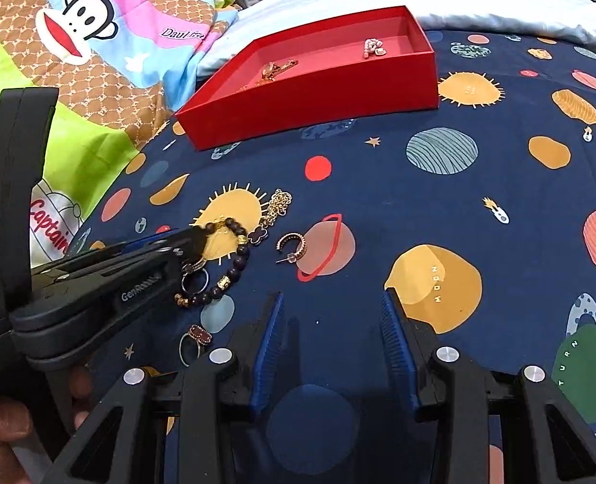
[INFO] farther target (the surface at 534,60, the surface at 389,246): the surface at 534,60
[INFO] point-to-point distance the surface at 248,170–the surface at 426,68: 6 inches
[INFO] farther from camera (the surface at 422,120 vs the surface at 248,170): the surface at 248,170
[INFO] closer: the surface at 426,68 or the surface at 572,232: the surface at 572,232
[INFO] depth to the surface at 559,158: 5 inches
